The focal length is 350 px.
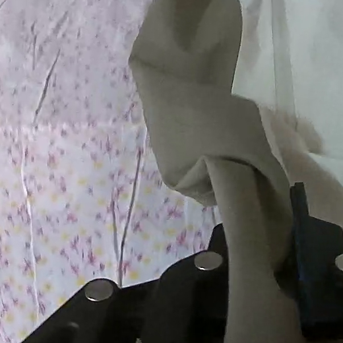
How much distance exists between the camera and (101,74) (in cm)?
24.7

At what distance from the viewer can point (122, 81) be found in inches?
9.40

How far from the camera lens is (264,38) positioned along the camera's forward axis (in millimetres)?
219

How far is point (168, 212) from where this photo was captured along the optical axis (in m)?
0.17

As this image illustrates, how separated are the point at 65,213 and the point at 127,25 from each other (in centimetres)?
18.0

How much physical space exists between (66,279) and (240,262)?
108 millimetres

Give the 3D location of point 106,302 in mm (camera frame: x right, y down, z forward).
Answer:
(-16, 29, 75)

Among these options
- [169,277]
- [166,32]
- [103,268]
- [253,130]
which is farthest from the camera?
[166,32]

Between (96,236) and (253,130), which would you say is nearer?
(253,130)

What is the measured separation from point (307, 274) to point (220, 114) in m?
0.09

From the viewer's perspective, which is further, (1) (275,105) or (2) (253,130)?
(1) (275,105)

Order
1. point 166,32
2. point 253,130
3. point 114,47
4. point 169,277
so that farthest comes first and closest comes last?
point 114,47 > point 166,32 > point 253,130 > point 169,277

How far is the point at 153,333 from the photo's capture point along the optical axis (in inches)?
2.54

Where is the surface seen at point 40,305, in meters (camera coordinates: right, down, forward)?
(-0.067, 0.066, 0.155)

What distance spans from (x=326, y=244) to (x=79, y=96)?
197 mm

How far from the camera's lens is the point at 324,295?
0.225ft

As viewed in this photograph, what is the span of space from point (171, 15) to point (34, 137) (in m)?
0.12

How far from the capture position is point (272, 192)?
0.11 metres

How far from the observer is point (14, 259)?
0.560 ft

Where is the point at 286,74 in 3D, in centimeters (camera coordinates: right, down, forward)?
(6.7, -5.7, 19.4)

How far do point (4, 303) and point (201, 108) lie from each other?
0.14 metres

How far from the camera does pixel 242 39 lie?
22.0cm
